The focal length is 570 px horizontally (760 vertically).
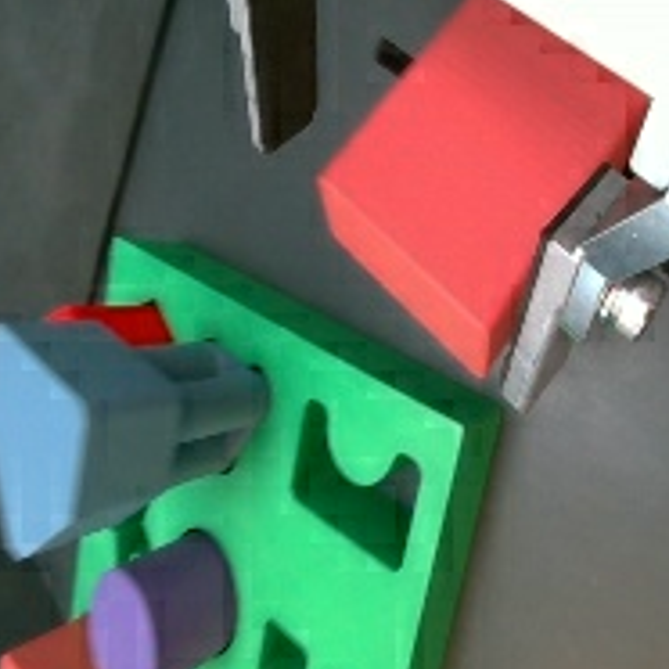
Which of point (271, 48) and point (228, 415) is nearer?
point (271, 48)

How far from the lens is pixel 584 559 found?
0.24 m

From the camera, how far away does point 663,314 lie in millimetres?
220

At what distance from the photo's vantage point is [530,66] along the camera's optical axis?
171mm

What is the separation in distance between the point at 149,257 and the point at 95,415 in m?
0.15

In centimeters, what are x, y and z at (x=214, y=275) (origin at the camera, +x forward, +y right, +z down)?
(32.5, -6.8, -2.5)

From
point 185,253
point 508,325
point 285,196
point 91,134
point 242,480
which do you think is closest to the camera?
point 508,325

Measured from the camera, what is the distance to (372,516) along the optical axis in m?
0.27

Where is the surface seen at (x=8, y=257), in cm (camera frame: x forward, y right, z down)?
(41.1, -23.3, -4.2)

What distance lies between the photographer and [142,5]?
0.37 metres

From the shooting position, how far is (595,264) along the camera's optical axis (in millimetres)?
104

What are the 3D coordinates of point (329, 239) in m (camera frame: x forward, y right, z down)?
(0.311, -0.003, -0.039)

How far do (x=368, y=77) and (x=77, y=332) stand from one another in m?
0.17

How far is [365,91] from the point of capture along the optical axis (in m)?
0.29

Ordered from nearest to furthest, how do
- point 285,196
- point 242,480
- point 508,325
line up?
point 508,325, point 242,480, point 285,196

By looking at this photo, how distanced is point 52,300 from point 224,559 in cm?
23.0

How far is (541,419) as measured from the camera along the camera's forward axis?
0.25 m

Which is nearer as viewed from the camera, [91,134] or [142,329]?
[142,329]

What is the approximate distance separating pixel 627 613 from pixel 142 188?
1.151ft

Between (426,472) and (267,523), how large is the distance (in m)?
0.09

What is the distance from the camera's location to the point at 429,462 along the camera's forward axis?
226 millimetres

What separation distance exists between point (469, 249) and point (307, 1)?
70 millimetres
